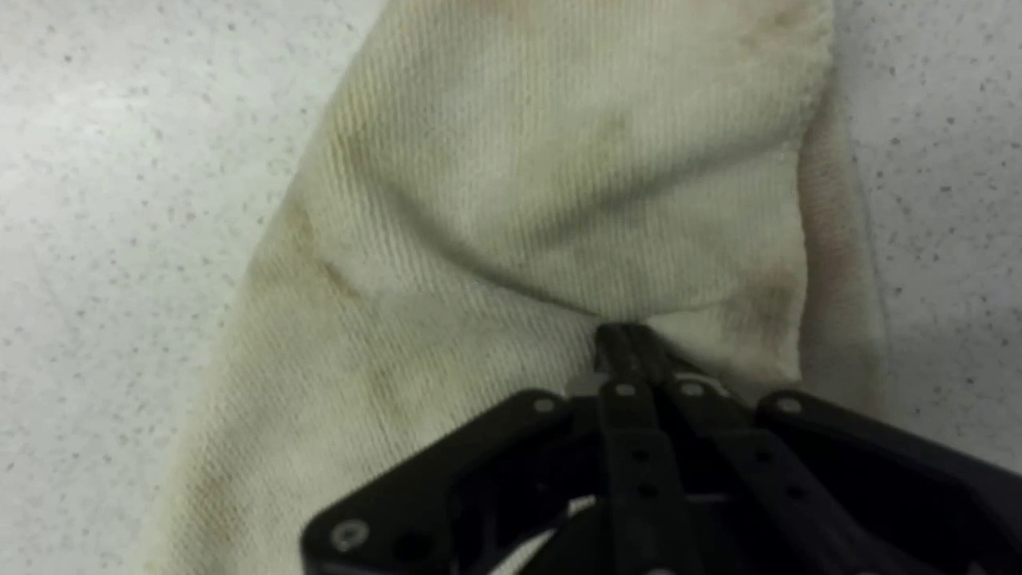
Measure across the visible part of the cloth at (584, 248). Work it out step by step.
True size ≈ 17.3 cm
Endpoints: (236, 303), (860, 205)
Size in pixels = √((860 − 236)² + (303 − 205)²) = 632 px
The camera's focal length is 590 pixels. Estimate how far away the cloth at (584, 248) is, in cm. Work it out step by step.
Depth = focal length × true size / size in pixels = 590 × 17.3 / 632 = 16.2 cm
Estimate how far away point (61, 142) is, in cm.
16.3
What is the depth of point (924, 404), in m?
0.177
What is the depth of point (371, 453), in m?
0.163
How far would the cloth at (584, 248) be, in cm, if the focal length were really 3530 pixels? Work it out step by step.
Depth = focal length × true size / size in pixels = 3530 × 17.3 / 632 = 96.6 cm
